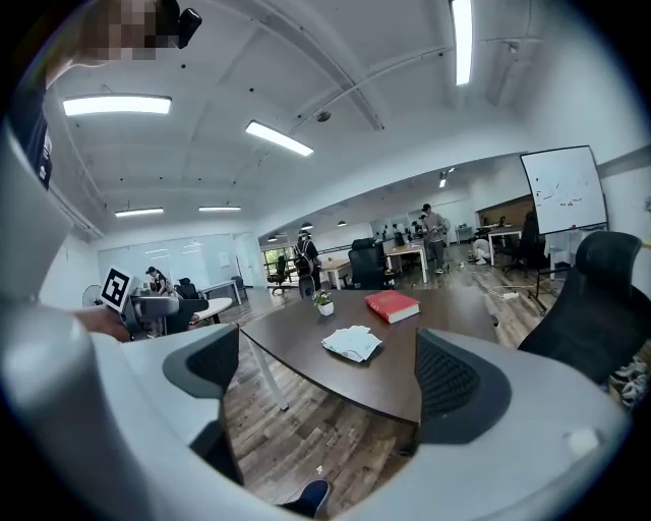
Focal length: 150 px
<question>Could you check if the wet wipes pack at column 352, row 344 is closer to the camera than 200 millimetres?
1) No
2) Yes</question>
<answer>1</answer>
<question>Out of pixel column 319, row 164 and pixel column 367, row 319, which one is the farther away?
1) pixel column 367, row 319
2) pixel column 319, row 164</question>
<answer>2</answer>
<question>How far is the wet wipes pack at column 352, row 344 located from pixel column 367, row 319?
1) 392 millimetres
2) 167 millimetres
3) 601 millimetres
4) 256 millimetres</question>
<answer>4</answer>
<question>camera to pixel column 194, row 275 distance pls
1) 8004 millimetres
2) 4150 millimetres</question>
<answer>2</answer>
